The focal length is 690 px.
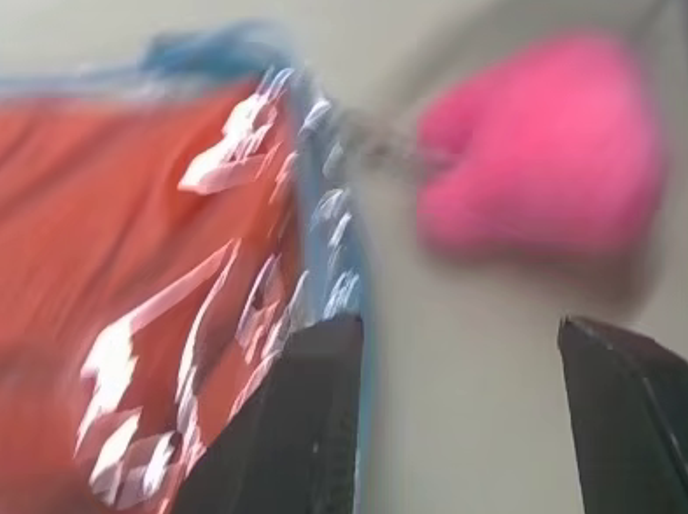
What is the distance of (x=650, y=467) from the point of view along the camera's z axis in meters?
0.065

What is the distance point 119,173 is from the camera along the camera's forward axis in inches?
10.56

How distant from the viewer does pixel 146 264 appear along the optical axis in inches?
9.47

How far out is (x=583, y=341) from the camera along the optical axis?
0.090 m

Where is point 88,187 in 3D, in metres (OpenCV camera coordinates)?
(-0.094, -0.025, 0.268)

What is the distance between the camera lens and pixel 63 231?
25.8 centimetres

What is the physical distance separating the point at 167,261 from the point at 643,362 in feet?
0.624

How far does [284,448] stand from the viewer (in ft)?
0.215

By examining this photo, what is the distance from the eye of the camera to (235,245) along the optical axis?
0.238 m

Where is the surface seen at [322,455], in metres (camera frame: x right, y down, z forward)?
(-0.002, 0.019, 0.066)

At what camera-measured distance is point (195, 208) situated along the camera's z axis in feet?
0.819

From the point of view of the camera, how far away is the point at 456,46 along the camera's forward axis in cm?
32.5

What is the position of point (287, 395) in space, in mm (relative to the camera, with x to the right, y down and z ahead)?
(-6, 14, 72)
